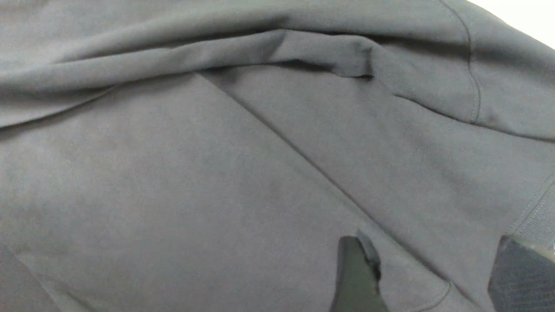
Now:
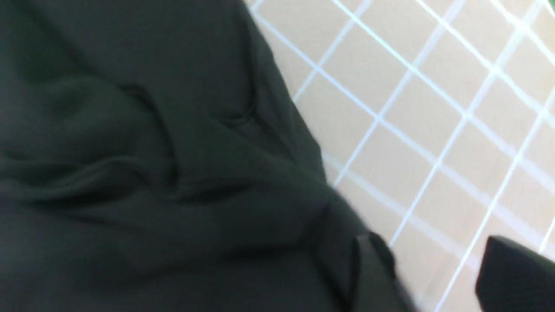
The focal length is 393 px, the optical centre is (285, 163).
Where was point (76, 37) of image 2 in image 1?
out of view
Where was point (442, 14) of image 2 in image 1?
out of view
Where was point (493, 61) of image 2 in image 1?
out of view
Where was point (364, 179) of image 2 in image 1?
out of view
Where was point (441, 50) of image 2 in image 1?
out of view
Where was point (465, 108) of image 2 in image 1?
out of view
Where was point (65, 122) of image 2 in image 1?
out of view
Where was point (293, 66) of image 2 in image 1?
out of view
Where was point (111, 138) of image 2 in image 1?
out of view
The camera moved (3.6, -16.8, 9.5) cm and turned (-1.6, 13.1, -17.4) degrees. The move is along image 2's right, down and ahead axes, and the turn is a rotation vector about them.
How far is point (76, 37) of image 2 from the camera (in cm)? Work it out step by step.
In image 1: out of view, so can't triangulate
Estimated depth: about 20.6 cm
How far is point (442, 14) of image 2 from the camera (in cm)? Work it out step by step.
In image 1: out of view, so can't triangulate
Estimated depth: about 26.8 cm
